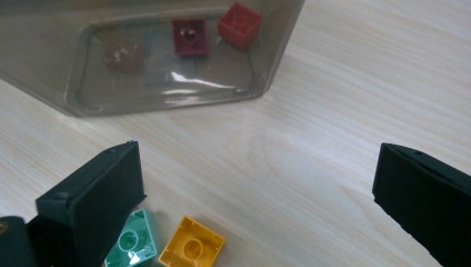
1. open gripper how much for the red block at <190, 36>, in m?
about 0.032 metres
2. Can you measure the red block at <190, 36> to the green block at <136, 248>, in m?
about 0.189 metres
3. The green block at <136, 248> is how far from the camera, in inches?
about 6.2 inches
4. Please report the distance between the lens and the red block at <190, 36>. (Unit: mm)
about 236 millimetres
